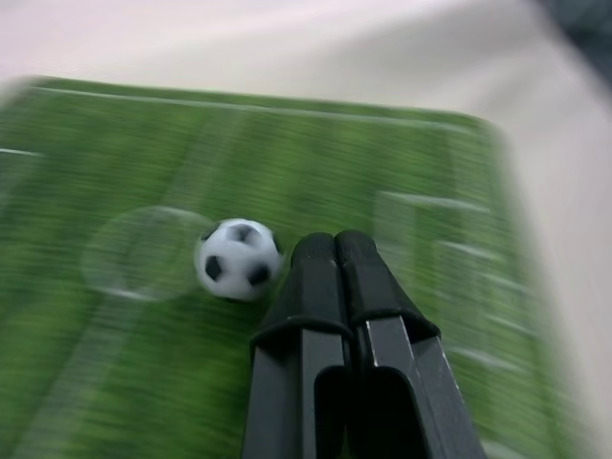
[INFO] estimated depth of pixel (117, 82): 20.0 centimeters
[INFO] estimated depth of the ball at pixel (238, 260): 9.9 centimeters
[INFO] estimated depth of pixel (216, 346): 10.2 centimeters
[INFO] estimated depth of pixel (452, 241): 12.2 centimeters
